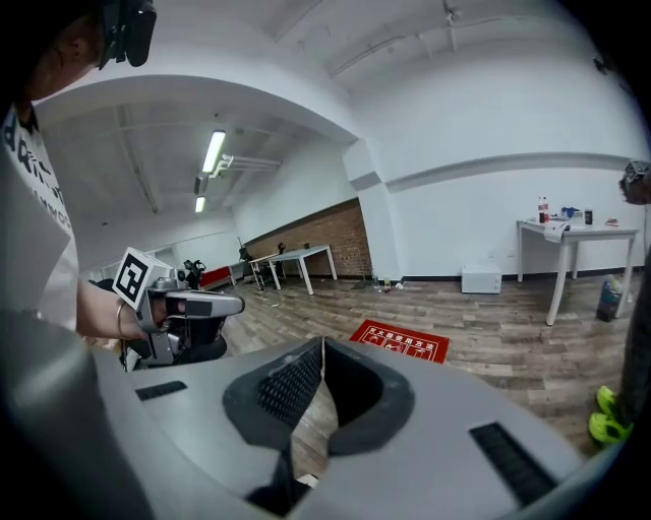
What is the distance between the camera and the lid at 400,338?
1.7 feet

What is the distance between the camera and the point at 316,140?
7.7 feet

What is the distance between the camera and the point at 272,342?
4.9 feet

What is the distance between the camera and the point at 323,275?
11.0 feet

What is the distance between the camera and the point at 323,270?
10.8 feet

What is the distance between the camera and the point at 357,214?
8.0 feet

